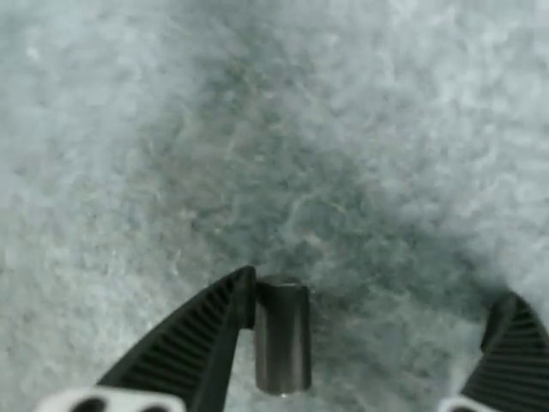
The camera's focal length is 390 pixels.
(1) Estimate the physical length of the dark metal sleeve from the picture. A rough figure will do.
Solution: About 0.03 m.
